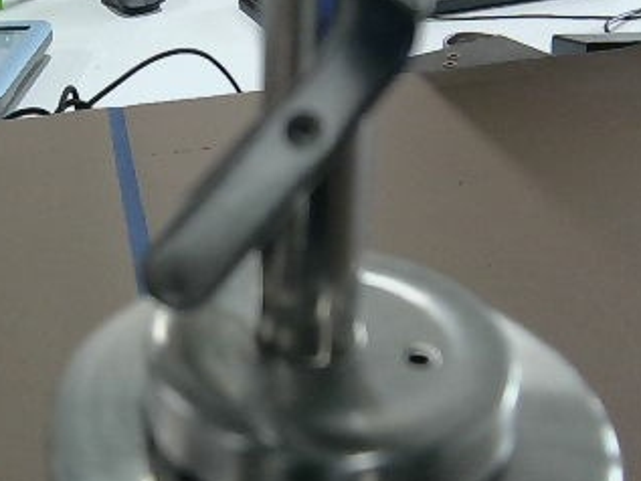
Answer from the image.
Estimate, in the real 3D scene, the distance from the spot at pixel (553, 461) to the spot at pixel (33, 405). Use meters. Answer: 0.251m
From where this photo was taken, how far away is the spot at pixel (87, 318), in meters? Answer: 0.401m
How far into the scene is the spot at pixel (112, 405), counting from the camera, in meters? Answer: 0.155m
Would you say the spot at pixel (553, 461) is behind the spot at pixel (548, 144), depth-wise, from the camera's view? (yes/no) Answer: no
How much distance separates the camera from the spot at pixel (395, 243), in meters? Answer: 0.456m
